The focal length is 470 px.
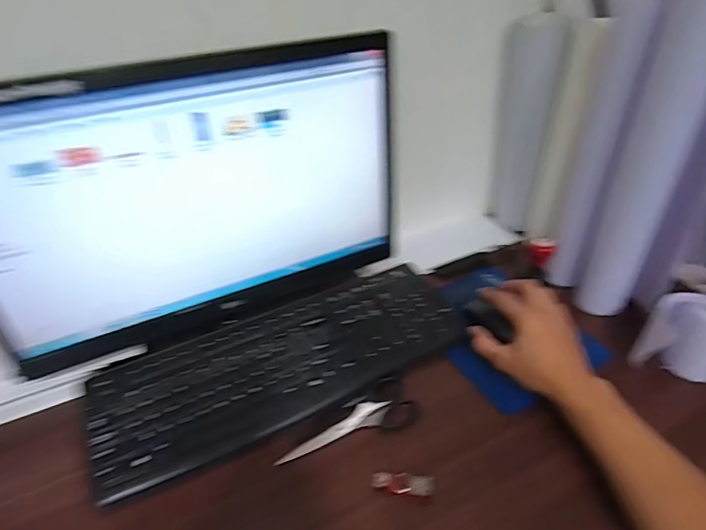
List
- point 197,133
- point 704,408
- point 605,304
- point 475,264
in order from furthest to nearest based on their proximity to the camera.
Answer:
point 475,264, point 605,304, point 704,408, point 197,133

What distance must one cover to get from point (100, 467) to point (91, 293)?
16.9 centimetres

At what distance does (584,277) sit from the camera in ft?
2.157

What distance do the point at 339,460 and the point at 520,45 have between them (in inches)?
23.62

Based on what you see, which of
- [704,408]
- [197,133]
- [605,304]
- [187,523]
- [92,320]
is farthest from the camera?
[605,304]

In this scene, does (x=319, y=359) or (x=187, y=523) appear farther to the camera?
(x=319, y=359)

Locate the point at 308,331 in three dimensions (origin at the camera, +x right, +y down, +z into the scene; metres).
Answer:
(-0.055, 0.083, 0.581)

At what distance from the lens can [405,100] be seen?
869 mm

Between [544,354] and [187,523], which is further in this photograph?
[544,354]

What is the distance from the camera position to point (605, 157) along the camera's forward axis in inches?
22.28

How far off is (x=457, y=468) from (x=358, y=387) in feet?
0.448

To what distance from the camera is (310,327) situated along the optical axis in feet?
1.926

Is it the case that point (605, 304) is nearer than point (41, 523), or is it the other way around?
point (41, 523)

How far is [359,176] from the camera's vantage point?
22.01 inches

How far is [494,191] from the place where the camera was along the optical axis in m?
0.827

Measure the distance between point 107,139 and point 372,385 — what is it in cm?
36.4

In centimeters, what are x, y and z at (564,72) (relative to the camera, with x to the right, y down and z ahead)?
(28.0, -25.4, 61.8)

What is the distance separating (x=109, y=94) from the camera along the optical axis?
389 mm

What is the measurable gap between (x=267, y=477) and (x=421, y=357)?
0.733 ft

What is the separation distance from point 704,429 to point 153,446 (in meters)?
0.611

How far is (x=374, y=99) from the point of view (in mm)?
515

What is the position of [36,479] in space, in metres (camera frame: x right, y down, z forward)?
(-0.385, 0.261, 0.570)

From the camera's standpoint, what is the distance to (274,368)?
1.779 feet
